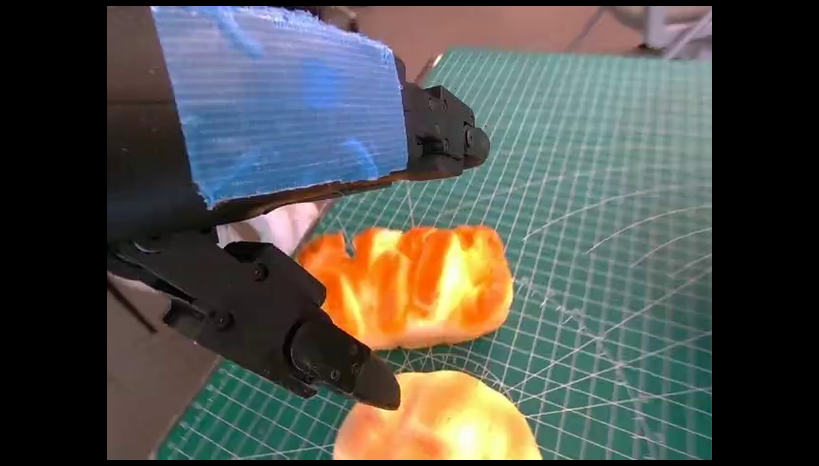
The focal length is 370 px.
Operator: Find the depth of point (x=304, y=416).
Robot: around 18.1 cm
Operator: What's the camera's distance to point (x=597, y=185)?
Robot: around 24.6 cm
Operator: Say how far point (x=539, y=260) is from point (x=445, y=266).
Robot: around 7.6 cm
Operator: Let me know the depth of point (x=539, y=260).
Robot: around 21.7 cm
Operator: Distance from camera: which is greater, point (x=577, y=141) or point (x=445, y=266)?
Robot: point (x=577, y=141)
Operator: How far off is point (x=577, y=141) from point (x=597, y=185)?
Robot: around 4.7 cm
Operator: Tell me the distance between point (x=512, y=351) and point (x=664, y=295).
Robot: around 8.6 cm
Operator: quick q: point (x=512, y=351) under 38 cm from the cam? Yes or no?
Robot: yes
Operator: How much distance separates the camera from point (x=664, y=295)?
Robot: around 19.2 cm
